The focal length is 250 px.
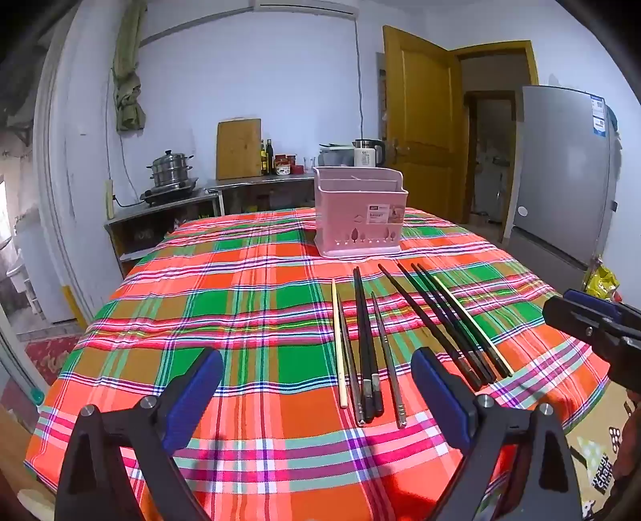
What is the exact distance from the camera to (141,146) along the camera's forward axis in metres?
1.24

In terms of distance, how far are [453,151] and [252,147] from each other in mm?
1629

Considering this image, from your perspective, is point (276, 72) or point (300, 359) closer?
point (300, 359)

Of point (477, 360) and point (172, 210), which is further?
point (172, 210)

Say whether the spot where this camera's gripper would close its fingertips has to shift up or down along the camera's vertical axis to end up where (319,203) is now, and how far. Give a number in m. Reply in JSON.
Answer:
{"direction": "up", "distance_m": 0.157}

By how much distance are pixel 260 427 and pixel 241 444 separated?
0.79 inches

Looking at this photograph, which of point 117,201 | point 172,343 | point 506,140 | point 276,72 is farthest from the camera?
point 506,140

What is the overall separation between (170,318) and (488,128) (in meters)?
4.22

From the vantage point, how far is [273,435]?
5.83 inches

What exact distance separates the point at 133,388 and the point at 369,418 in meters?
0.21

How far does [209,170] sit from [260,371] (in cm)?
175.4

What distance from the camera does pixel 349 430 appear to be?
0.15 meters

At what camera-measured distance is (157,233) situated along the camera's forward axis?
1.30 m

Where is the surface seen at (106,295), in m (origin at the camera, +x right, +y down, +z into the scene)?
(-1.230, 0.088, 1.042)

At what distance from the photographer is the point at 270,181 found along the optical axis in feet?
4.19

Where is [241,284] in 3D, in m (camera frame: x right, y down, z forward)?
(-0.105, 0.005, 0.328)

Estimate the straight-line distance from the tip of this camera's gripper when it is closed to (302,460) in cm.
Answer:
8.5

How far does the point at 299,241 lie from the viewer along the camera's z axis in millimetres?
447

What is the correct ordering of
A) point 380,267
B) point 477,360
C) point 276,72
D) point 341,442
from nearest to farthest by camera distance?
point 341,442 → point 477,360 → point 380,267 → point 276,72

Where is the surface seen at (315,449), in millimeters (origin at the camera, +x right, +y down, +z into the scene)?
(-1, 115, 139)

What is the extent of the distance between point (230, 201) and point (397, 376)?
162.0 centimetres

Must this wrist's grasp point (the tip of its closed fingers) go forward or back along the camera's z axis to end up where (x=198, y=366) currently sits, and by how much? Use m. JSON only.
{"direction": "back", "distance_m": 0.045}

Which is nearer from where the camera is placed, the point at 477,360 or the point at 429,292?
the point at 477,360

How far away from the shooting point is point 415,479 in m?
0.11

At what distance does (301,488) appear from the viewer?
0.368 ft

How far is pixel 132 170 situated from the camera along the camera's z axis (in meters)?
1.30

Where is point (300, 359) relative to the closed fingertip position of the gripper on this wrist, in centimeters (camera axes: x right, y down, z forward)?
(-1.6, 3.7, 8.4)
